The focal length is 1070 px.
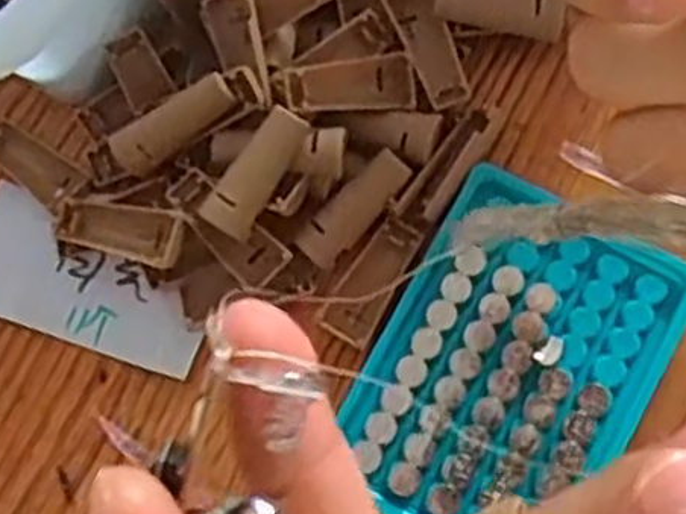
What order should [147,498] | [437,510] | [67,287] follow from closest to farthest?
[147,498]
[437,510]
[67,287]

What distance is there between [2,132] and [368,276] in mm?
155

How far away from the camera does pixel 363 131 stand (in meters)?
0.41

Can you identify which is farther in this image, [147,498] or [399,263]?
[399,263]

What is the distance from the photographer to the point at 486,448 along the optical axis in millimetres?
381

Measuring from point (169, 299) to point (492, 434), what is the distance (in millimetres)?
131

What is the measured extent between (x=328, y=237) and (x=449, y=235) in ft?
0.15

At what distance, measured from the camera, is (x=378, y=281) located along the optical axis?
15.91 inches

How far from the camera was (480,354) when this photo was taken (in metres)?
0.39

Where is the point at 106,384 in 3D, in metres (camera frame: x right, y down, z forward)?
(-0.089, 0.048, 0.408)

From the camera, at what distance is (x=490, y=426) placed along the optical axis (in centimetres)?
38.3

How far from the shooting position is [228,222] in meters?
0.39

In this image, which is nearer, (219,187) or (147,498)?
(147,498)

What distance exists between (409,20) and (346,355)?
134mm

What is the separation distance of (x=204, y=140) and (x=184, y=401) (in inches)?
3.86

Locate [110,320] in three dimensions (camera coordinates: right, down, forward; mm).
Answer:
(-89, 24, 413)

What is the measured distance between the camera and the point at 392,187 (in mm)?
398

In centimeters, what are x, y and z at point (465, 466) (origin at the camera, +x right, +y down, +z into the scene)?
(4.3, 7.4, 38.0)

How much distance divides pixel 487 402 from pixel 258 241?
0.10 metres

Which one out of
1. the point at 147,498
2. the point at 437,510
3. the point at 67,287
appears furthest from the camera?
the point at 67,287

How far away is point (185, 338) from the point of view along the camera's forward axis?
0.40m

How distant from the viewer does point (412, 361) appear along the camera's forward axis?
0.39 m
